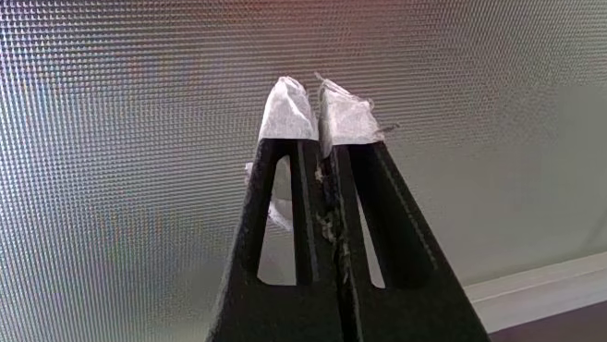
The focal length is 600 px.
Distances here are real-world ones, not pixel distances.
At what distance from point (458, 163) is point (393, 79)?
2.94 inches

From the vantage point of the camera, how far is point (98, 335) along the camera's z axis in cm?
34.3

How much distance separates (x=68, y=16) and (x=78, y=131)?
0.06 m

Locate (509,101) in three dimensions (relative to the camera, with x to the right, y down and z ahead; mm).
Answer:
(108, -37, 318)

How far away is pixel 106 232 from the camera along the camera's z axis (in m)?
0.29

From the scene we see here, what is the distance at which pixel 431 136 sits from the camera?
12.58 inches

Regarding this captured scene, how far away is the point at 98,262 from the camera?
12.05 inches

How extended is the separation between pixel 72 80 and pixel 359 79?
0.429ft

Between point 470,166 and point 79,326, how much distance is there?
0.782 feet

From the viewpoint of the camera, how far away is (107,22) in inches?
8.80

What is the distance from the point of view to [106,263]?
1.007ft

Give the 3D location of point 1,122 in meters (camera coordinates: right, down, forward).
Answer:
(-0.130, -0.021, 0.243)

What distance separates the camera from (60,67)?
0.23m

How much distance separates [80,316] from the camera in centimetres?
32.8

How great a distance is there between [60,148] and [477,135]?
0.702 ft

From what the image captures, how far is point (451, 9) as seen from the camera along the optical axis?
0.912 feet

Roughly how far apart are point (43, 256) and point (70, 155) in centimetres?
6.5

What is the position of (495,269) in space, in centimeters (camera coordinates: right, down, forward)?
(11.9, 6.1, 38.3)
